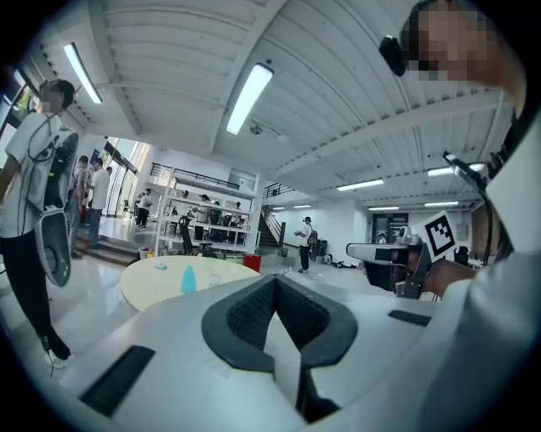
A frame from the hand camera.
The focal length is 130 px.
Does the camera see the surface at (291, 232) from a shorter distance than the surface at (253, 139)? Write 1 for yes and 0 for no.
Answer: 0
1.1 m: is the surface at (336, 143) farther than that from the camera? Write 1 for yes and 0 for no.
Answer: 1
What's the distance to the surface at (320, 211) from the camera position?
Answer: 5.71 m.
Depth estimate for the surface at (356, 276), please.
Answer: 3.45 m.
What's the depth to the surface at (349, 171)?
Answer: 2.94 m.
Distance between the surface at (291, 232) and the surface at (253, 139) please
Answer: 5.12 m.
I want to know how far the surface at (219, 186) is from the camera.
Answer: 2.57 m.
